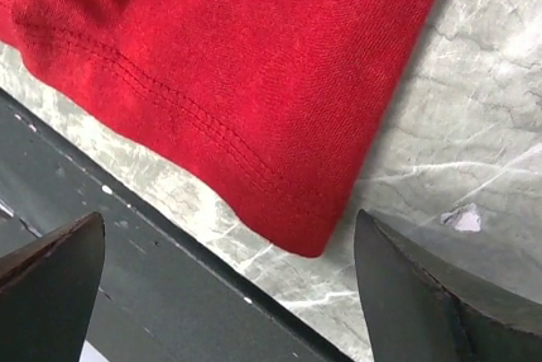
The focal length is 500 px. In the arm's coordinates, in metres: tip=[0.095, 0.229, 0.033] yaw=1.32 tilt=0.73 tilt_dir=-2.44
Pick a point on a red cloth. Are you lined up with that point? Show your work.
Red cloth: pixel (230, 13)
Where the gripper would land if it went straight down: (254, 205)
Offset right in the picture ≈ -0.012 m
Offset up in the picture ≈ 0.058 m
Picture right, in the arm's axes = (cos(yaw), sin(yaw)) = (cos(1.32), sin(1.32)) = (0.248, 0.969)
Picture up, in the arm's axes = (-sin(yaw), cos(yaw)) = (-0.969, 0.248)
Move = offset right * picture right + offset up * picture up = -0.012 * (0.248, 0.969) + 0.058 * (-0.969, 0.248) = (-0.059, 0.003) m
Target = tip + move = (0.095, 0.229) + (-0.059, 0.003) = (0.036, 0.232) m
Length of the move = sqrt((-0.059)^2 + 0.003^2) = 0.059 m
Lined up (within 0.02 m)? 0.059 >= 0.02, so no
